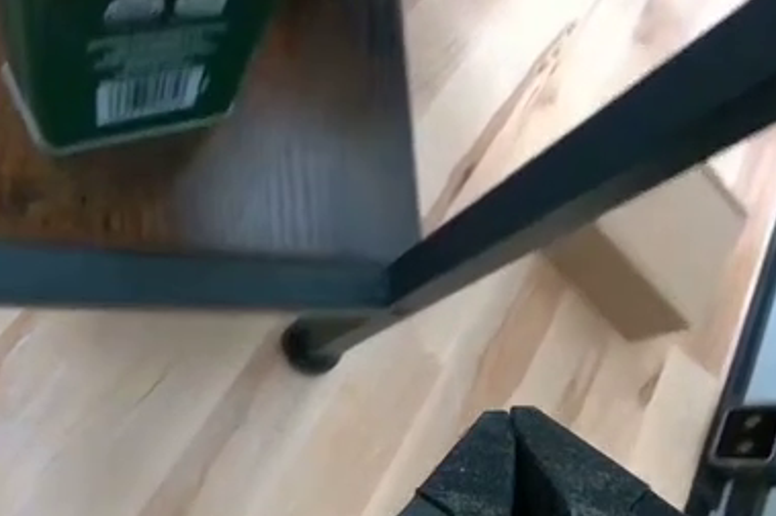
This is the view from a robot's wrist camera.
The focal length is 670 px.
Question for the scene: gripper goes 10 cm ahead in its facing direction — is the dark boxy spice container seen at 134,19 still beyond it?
no
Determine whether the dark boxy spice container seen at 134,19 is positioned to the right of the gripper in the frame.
no
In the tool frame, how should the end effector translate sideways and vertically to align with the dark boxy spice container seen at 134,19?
8.2 cm left, then 6.9 cm up
